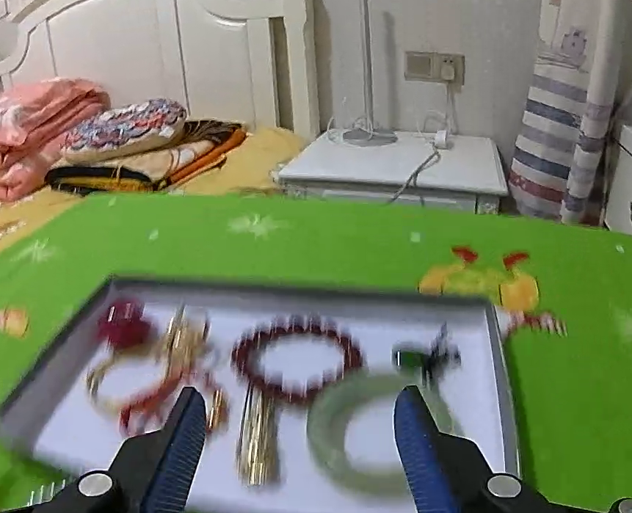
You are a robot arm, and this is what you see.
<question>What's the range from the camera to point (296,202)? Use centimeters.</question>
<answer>52.0 cm</answer>
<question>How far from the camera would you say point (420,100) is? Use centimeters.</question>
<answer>127.6 cm</answer>
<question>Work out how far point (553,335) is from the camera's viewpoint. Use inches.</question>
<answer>11.7 in</answer>
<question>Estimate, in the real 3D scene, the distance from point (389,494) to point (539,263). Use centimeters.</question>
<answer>27.3 cm</answer>
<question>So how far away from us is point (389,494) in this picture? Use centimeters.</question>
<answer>19.5 cm</answer>
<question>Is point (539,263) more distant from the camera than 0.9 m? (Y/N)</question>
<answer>N</answer>
